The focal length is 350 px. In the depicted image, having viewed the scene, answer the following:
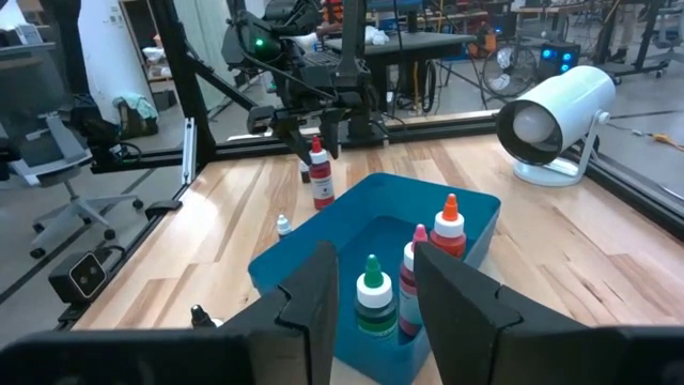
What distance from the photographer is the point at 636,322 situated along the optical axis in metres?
0.326

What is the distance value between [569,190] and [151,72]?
547.1cm

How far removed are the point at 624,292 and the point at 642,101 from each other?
4.071 metres

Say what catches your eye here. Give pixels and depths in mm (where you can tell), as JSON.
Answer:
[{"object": "orange-topped bottle", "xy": [449, 227], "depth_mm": 324}, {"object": "green-topped bottle", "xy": [373, 296], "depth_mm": 261}, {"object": "pink-topped bottle", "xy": [412, 279]}]

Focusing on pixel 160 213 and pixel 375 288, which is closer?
pixel 375 288

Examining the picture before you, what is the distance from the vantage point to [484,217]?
0.429m

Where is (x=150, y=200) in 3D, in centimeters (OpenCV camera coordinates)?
(-147.2, 4.3, 262.7)

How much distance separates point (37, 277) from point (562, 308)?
2.531 m

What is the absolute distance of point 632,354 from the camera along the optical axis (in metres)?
0.035

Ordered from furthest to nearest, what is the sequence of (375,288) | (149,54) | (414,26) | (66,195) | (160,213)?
(149,54) → (66,195) → (414,26) → (160,213) → (375,288)

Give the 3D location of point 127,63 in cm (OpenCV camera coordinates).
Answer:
(-247.7, -150.8, 394.7)

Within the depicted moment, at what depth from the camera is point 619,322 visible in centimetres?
32.8

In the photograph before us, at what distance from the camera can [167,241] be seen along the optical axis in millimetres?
535

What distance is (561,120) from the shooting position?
478 millimetres

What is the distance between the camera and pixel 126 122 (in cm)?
366.4

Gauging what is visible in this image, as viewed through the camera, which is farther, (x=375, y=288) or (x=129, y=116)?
(x=129, y=116)

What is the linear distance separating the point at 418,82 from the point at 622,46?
3.616 m

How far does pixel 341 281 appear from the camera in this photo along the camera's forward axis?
1.365 ft
